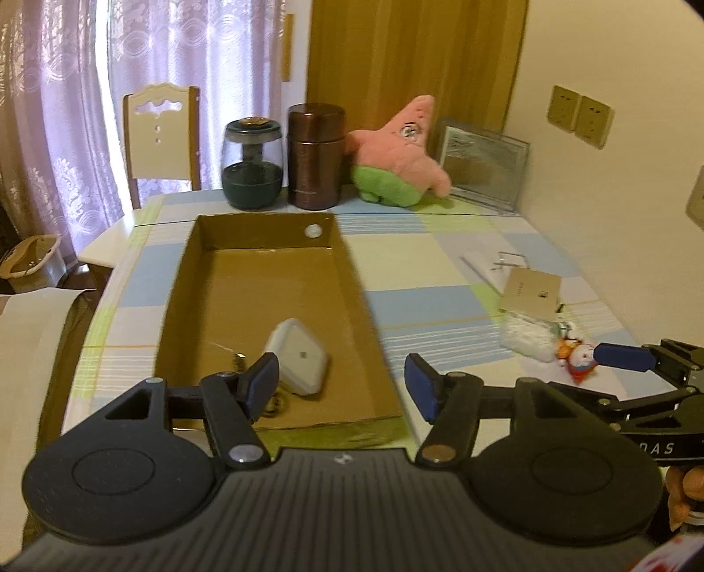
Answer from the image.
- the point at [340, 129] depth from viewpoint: 55.8 cm
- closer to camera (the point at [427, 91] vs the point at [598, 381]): The point at [598, 381]
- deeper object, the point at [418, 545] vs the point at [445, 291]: The point at [445, 291]
